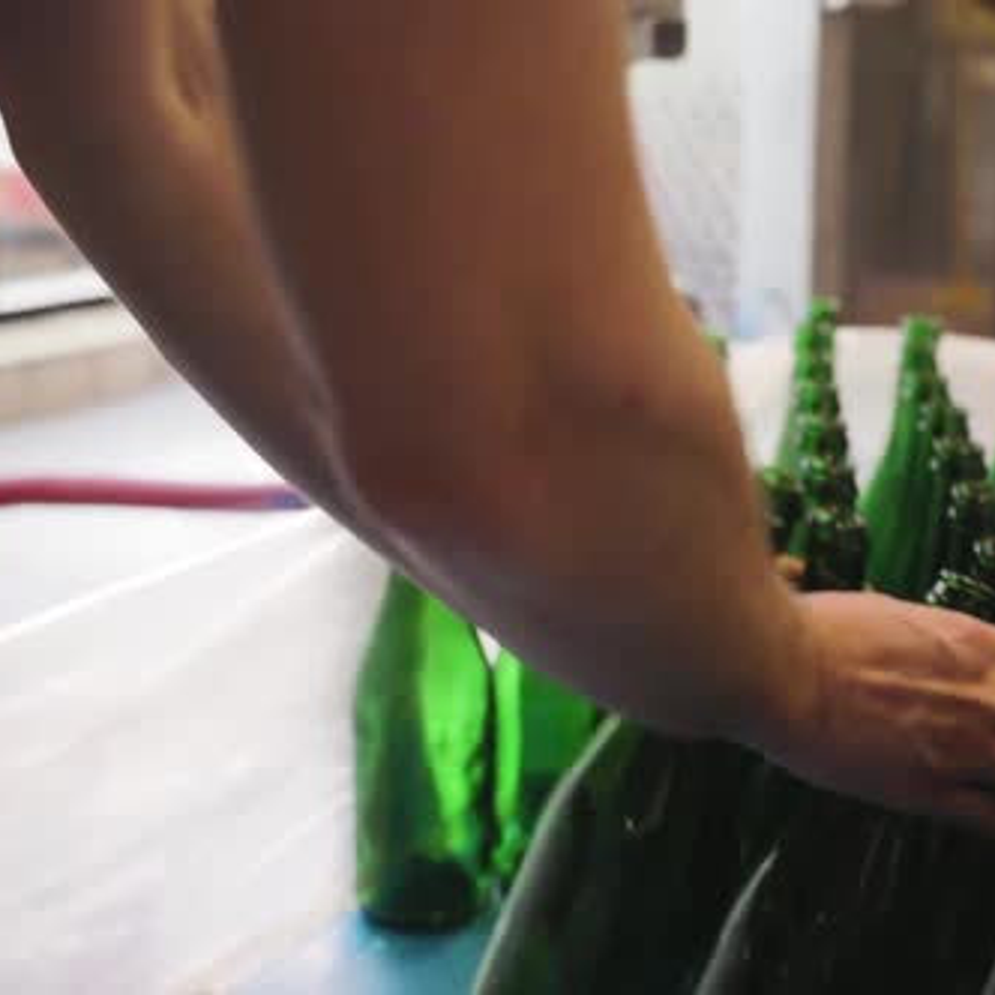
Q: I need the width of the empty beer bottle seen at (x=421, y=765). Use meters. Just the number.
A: 0.067
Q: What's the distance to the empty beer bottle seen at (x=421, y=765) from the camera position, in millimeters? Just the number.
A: 1225
